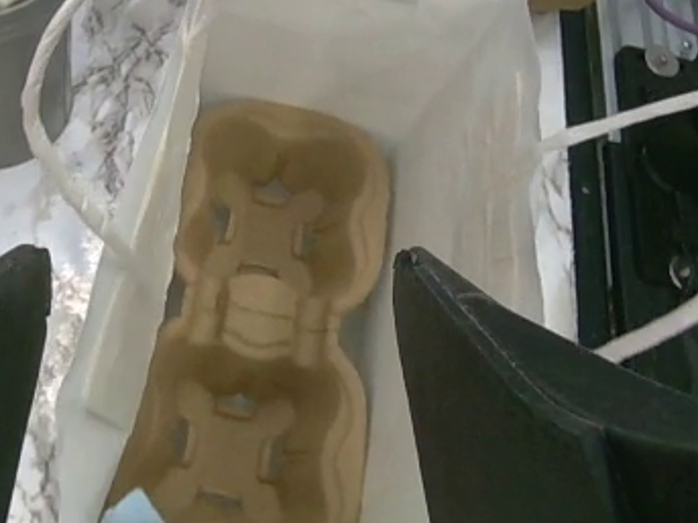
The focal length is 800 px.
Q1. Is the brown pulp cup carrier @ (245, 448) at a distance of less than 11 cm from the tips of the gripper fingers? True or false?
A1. false

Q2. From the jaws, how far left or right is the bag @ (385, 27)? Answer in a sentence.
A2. The left/right gap between the gripper fingers and the bag @ (385, 27) measures 6.1 cm to the right.

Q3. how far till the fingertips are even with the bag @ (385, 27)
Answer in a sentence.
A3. The forward offset of the bag @ (385, 27) from the gripper's fingertips along the gripper's axis is 17.6 cm.

